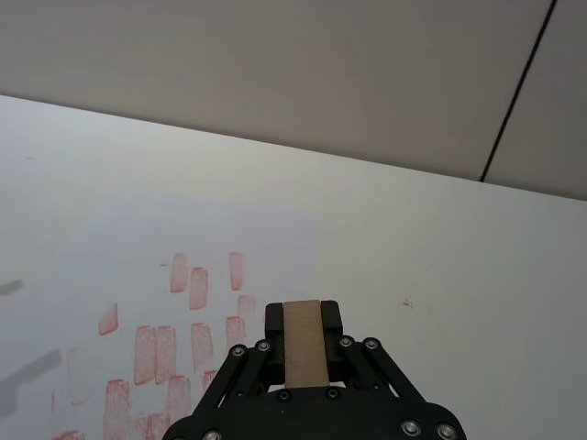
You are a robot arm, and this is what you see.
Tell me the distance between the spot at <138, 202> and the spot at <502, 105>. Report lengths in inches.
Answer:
15.4 in
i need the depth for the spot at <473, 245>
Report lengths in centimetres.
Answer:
34.2 cm
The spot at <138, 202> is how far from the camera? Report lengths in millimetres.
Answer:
366 mm
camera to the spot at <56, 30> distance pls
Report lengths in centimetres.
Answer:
47.0 cm
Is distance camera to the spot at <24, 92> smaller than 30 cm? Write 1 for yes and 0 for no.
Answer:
0
